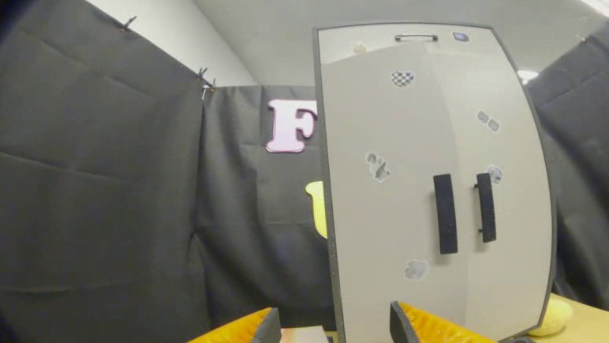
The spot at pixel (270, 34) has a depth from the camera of 228.7 cm.
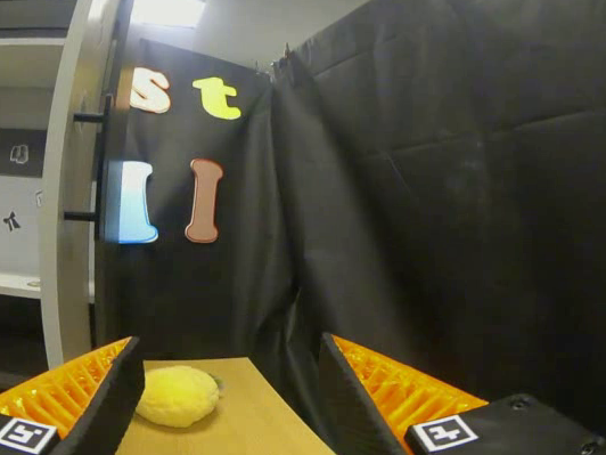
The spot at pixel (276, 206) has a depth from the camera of 136.0 cm.
